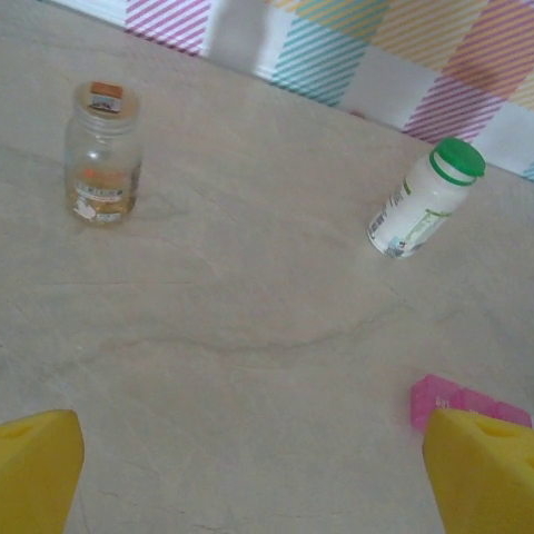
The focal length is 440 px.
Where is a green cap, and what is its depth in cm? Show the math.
Location: (454, 150)
Edges: (439, 144), (475, 180)
Size in the image = sqrt((475 - 439)^2 + (180 - 144)^2) = 51 px
Real size: about 3.9 cm
Distance = focal length * real size / size in the image = 440 * 3.9 / 51 = 33.6 cm
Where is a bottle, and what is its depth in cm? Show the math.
Location: (437, 184)
Edges: (386, 252), (468, 144)
Size in the image = sqrt((468 - 386)^2 + (252 - 144)^2) = 136 px
Real size: about 11.0 cm
Distance = focal length * real size / size in the image = 440 * 11.0 / 136 = 35.6 cm
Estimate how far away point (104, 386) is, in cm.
25.8
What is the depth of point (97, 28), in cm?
47.2
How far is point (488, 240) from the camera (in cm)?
46.3
